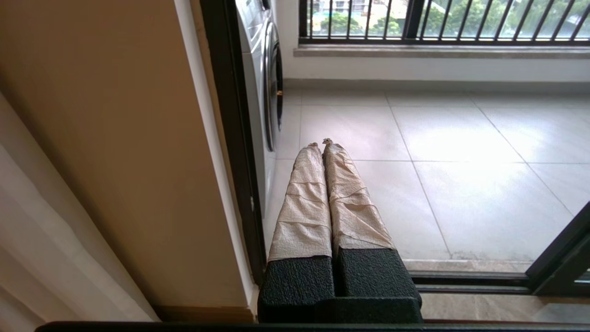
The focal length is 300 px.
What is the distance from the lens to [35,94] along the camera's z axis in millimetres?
488

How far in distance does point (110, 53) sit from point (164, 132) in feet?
0.468

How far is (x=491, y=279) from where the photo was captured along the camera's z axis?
41.41 inches

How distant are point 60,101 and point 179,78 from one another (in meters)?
0.219

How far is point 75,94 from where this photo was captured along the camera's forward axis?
19.05 inches

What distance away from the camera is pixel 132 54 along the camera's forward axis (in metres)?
0.433

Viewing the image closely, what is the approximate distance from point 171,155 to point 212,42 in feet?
0.707

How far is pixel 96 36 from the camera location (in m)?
0.419

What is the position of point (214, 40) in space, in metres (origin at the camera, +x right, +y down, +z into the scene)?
(-0.132, -0.215, 0.492)

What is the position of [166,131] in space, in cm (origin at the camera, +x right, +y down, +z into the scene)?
(-22.2, -6.9, 52.2)

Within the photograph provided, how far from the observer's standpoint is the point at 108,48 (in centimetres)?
42.9

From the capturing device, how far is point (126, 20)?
403 millimetres

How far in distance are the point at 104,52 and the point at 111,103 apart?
0.086 meters

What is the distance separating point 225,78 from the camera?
0.538 m

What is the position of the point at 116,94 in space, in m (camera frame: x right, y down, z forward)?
(-0.285, -0.124, 0.479)

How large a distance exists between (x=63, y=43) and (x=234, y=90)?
0.841ft

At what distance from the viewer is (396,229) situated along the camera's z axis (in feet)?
4.104
